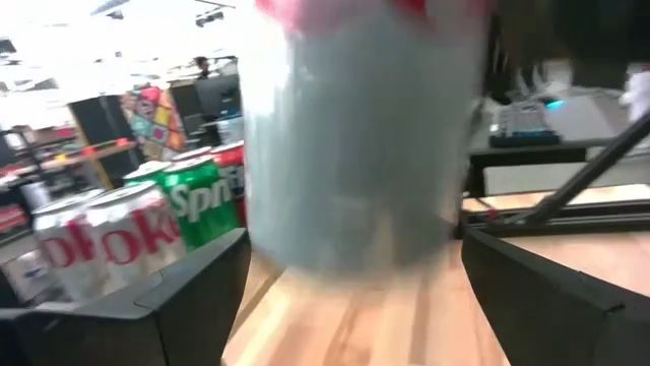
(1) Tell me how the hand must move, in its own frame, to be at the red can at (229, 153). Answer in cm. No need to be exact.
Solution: 14 cm left, 5 cm down and 31 cm forward
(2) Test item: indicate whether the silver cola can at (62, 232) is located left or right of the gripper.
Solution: left
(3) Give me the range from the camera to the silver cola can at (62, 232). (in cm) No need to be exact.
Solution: 29 cm
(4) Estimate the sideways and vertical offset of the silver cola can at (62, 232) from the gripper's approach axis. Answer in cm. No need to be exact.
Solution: 25 cm left and 8 cm down
